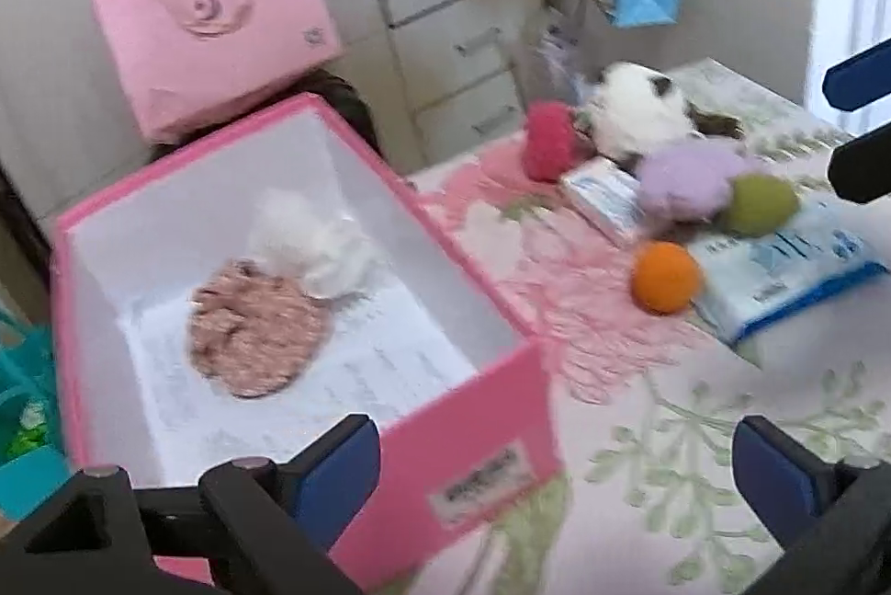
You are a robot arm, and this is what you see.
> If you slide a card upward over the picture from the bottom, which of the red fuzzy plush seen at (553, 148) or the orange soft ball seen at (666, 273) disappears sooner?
The orange soft ball
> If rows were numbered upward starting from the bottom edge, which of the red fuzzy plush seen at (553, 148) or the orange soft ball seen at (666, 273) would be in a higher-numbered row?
The red fuzzy plush
